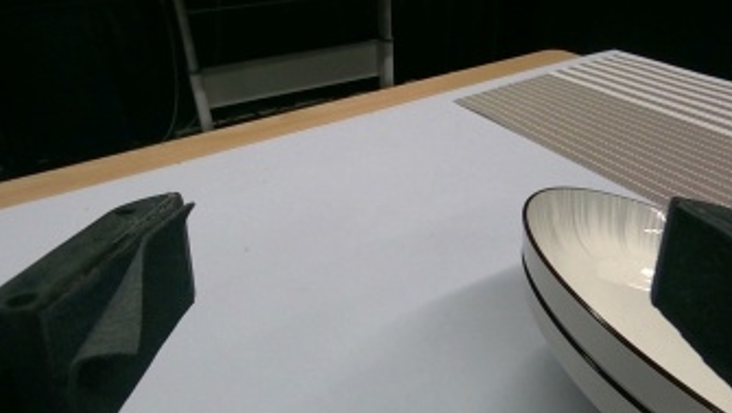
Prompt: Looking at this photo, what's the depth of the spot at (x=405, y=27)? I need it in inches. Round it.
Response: I'd say 74 inches.

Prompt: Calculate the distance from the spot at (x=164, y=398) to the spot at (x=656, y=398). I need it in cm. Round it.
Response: Approximately 21 centimetres.

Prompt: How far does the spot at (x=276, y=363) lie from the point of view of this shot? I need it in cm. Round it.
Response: Around 25 centimetres.

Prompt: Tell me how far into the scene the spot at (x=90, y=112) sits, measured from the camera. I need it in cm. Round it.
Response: About 152 centimetres from the camera.

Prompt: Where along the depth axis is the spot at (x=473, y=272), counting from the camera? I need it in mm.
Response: About 298 millimetres.

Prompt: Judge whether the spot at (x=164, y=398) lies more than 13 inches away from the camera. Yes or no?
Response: no

